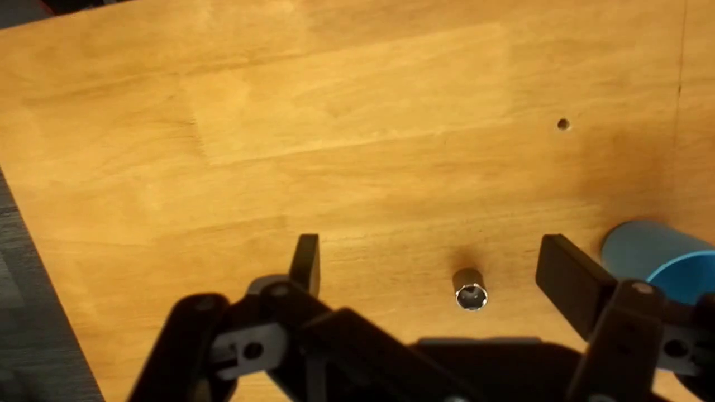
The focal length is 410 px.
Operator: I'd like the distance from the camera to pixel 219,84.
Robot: Close to 35.1 cm.
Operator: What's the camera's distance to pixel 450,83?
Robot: Somewhere near 32.2 cm.
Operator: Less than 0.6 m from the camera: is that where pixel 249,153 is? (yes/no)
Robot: Yes.
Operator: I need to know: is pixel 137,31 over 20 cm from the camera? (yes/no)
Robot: Yes.
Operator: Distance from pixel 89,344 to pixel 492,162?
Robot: That's roughly 48.4 cm.
